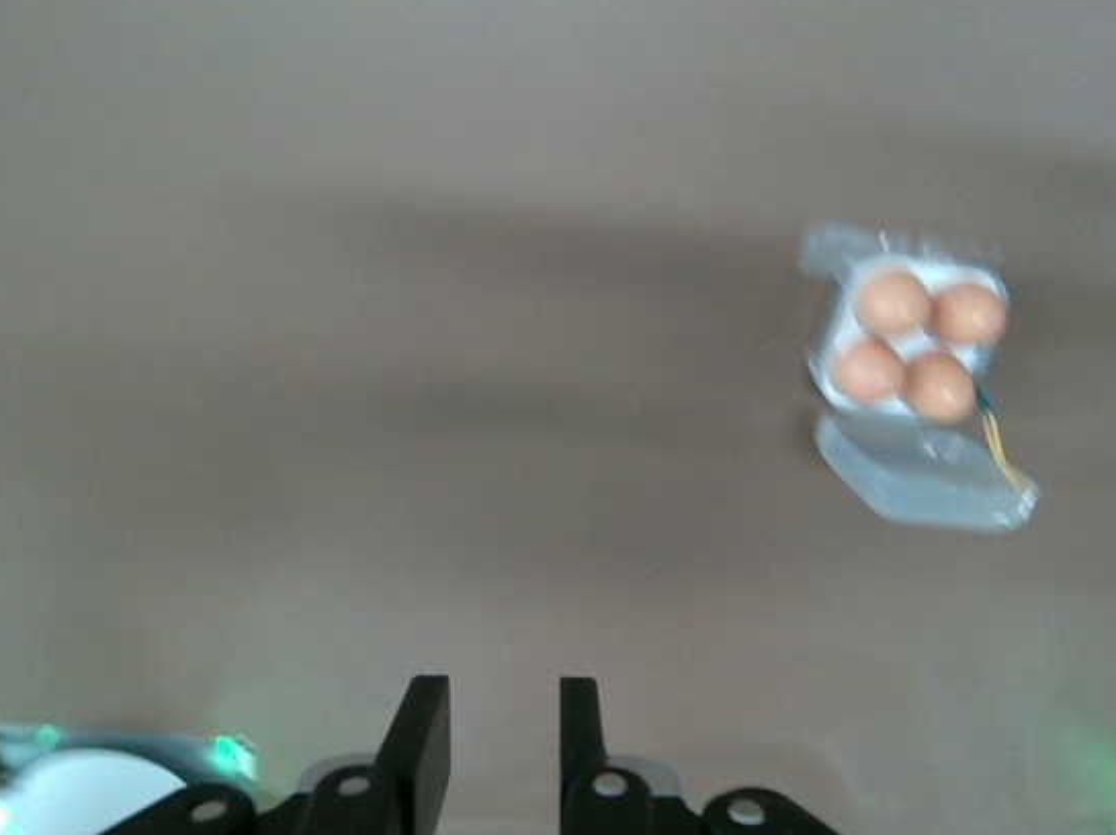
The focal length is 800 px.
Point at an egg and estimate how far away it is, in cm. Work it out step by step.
Pixel: (940, 385)
Opposite edges: (906, 387), (973, 387)
Apparent span = 973 − 906 = 67 px
True span ≈ 3.9 cm
Distance from the camera = focal length × true span / apparent span = 800 × 3.9 / 67 = 46.6 cm
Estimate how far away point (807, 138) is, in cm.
46.2
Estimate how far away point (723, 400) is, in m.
0.54
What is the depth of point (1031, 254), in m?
0.50
